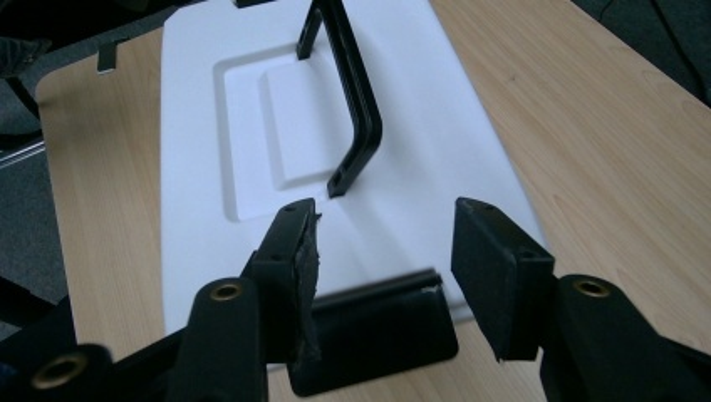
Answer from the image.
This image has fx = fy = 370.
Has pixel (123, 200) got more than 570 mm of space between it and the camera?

No.

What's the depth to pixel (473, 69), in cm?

38.9 cm.

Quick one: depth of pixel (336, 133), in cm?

19.8 cm.

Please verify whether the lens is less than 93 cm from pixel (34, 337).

Yes.

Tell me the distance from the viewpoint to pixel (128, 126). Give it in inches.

15.7 in.

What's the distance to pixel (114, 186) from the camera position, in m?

0.365 m.

